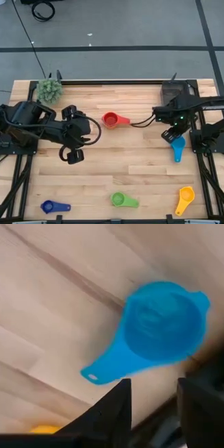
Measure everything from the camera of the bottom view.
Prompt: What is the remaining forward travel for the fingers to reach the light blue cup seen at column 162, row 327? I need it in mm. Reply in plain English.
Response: The remaining forward travel before the fingers are even with the light blue cup seen at column 162, row 327 is 104 mm.

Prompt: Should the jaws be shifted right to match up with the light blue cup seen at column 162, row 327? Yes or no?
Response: Yes.

